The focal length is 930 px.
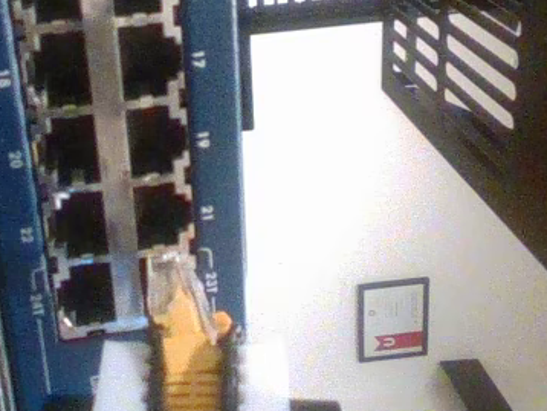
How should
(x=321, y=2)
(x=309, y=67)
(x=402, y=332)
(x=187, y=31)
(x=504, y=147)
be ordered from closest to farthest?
1. (x=187, y=31)
2. (x=504, y=147)
3. (x=321, y=2)
4. (x=309, y=67)
5. (x=402, y=332)

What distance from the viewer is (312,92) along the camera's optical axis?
2.618m

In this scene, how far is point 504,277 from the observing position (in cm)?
285.0

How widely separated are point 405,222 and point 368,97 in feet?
1.291

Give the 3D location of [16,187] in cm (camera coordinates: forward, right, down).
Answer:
(15.2, -4.3, -0.3)

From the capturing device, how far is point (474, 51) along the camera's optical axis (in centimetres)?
44.6

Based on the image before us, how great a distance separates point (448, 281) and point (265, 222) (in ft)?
1.906

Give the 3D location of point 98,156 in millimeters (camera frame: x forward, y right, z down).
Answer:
(154, -29, -8)

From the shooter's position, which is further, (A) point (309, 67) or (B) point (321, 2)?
(A) point (309, 67)

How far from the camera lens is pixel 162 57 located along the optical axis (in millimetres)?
150

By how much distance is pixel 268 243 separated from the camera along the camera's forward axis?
8.977 feet

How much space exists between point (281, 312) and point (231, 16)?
2681mm

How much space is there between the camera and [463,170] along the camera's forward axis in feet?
1.560

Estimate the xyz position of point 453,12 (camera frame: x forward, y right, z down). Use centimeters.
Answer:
(46.9, 8.9, -9.6)

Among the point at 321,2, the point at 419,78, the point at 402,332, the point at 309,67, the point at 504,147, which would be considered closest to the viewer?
the point at 504,147

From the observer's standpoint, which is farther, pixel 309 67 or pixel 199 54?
pixel 309 67

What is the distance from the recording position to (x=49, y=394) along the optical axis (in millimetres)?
172

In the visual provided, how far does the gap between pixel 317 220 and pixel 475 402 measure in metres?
0.749

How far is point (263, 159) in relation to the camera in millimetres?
2664

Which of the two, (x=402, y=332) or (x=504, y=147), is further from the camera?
(x=402, y=332)

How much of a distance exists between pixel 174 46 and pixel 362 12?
0.717m

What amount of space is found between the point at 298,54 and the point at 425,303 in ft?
2.778

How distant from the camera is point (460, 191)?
2.747m
